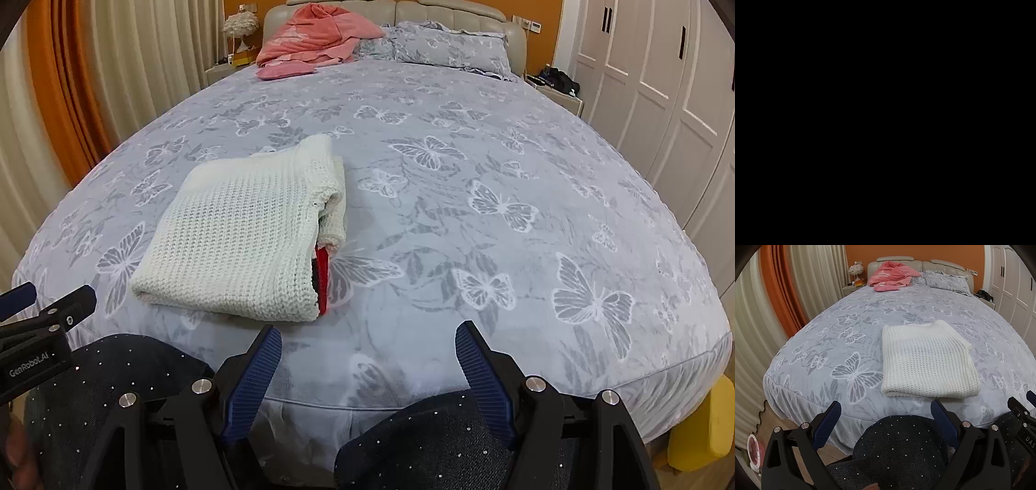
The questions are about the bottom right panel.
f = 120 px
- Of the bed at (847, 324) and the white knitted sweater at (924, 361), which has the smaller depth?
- The white knitted sweater.
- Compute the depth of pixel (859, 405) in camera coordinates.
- Approx. 9.6 inches.
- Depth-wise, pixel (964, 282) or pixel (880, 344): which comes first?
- Pixel (880, 344).
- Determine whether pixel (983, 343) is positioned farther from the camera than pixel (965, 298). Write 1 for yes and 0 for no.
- 0
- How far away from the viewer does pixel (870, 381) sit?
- Approx. 11.2 inches.
